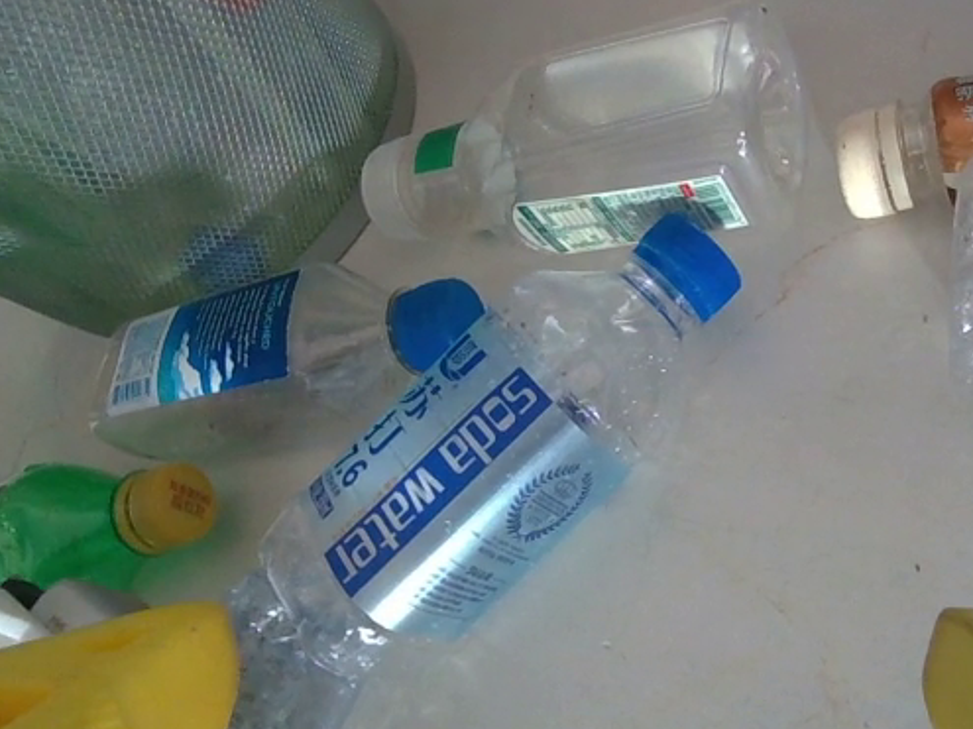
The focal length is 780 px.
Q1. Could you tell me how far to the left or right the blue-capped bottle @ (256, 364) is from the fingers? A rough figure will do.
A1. 108 millimeters left

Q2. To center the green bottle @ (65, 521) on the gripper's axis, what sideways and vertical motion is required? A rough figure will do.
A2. 184 millimeters left / 100 millimeters down

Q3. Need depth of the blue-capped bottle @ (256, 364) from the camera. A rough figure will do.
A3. 258 millimeters

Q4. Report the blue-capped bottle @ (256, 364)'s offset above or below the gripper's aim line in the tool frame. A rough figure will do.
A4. 42 millimeters down

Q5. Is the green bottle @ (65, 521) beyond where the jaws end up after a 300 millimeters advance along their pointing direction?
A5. no

